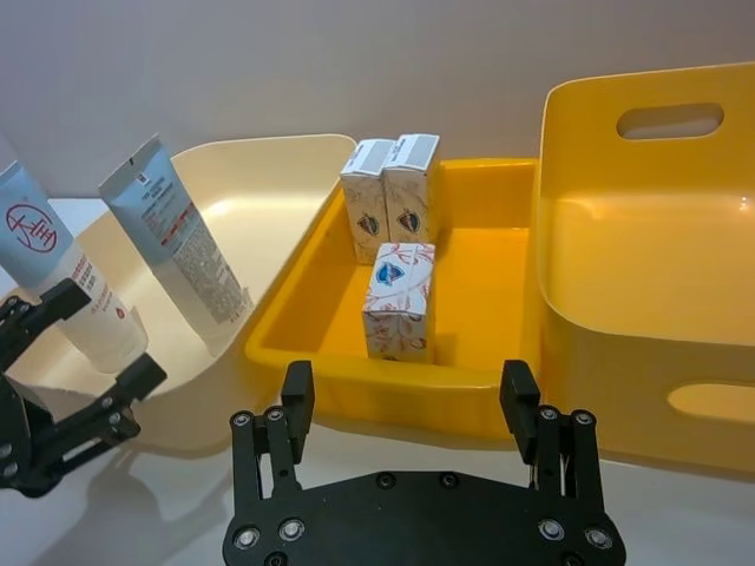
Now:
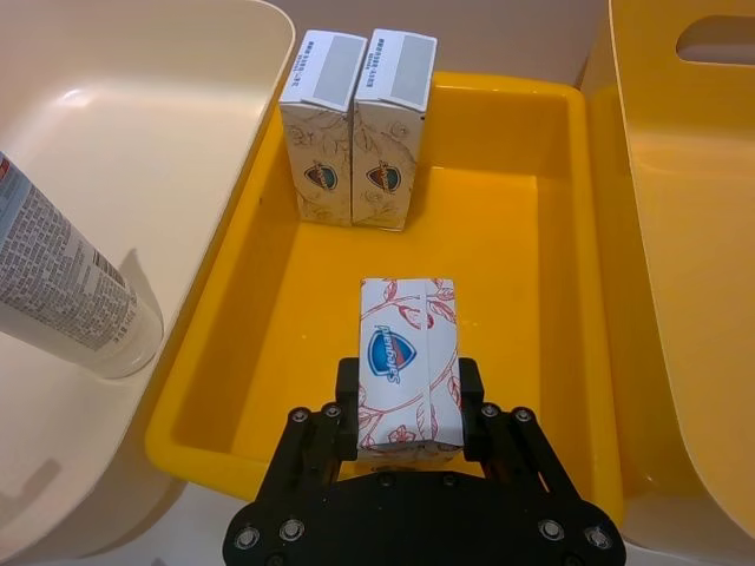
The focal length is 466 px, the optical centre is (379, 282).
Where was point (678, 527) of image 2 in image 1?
[572, 373]
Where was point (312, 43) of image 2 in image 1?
[362, 145]
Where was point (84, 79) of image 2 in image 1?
[226, 195]
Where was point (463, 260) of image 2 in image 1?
[471, 281]
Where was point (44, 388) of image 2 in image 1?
[181, 365]
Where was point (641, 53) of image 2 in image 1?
[592, 138]
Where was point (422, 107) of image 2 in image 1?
[424, 168]
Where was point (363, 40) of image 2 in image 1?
[394, 142]
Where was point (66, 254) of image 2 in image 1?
[213, 257]
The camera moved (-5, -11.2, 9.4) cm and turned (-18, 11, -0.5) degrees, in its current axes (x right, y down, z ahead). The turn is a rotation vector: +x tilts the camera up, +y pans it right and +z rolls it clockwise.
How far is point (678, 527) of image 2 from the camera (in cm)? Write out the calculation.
Match in image 1: (572, 373)
Lens distortion: small
With the camera's turn undone = (572, 373) rotated by (18, -11, 0.5) degrees = (472, 225)
Parallax in y = 225 − 527 = -302 px
Pixels from centre = 225 − 282 = -57 px
Depth = (focal length × move down − pixels from centre × move ahead) / parallax = (466 × (-11.2) − (-57) × 9.4) / (-302) = (-5219.2 − (-535.8)) / (-302) = -4683.4 / (-302) = 15.5 cm
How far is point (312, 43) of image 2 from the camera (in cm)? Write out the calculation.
Match in image 1: (362, 145)
Lens distortion: small
With the camera's turn undone = (362, 145) rotated by (18, -11, 0.5) degrees = (261, -45)
Parallax in y = -45 − 43 = -88 px
Pixels from centre = -45 − 282 = -327 px
Depth = (focal length × move down − pixels from centre × move ahead) / parallax = (466 × (-11.2) − (-327) × 9.4) / (-88) = (-5219.2 − (-3073.8)) / (-88) = -2145.4 / (-88) = 24.4 cm
